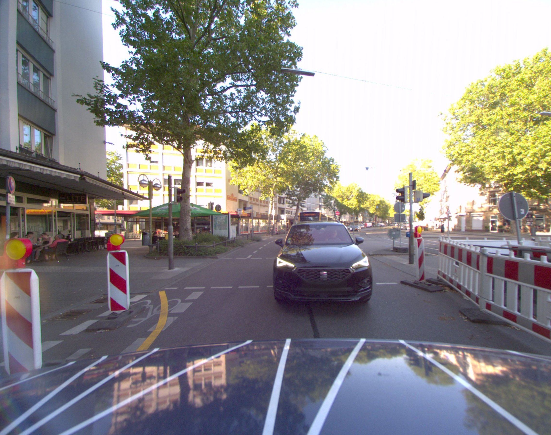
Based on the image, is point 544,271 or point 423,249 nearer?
point 544,271

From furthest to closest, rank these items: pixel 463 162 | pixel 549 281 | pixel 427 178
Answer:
pixel 427 178, pixel 463 162, pixel 549 281

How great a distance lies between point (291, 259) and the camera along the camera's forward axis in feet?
13.6

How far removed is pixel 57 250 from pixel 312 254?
11169mm

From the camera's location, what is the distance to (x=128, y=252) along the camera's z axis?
14.5 m

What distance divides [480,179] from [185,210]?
3205 cm

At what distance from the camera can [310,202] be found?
73074 millimetres

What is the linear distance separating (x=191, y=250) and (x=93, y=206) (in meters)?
11.1

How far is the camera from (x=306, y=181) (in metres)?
44.9

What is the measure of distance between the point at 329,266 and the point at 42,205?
15.8 metres

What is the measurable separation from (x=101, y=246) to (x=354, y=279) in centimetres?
1829

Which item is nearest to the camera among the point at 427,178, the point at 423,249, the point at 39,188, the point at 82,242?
the point at 423,249

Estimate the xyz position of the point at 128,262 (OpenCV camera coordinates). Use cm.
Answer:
(-660, 207, 1026)

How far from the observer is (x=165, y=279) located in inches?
278

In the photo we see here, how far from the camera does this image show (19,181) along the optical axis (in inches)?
394

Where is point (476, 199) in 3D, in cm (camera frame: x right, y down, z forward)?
(3736, -322, 3863)

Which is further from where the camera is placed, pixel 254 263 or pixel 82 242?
pixel 82 242

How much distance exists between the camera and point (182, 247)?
10.8 m

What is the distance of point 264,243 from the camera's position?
19.3 metres

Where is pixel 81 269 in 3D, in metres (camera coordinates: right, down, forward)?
(-7.53, 2.04, 8.99)

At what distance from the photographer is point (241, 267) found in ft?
29.3

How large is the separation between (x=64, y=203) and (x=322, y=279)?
15.4m

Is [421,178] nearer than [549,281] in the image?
No
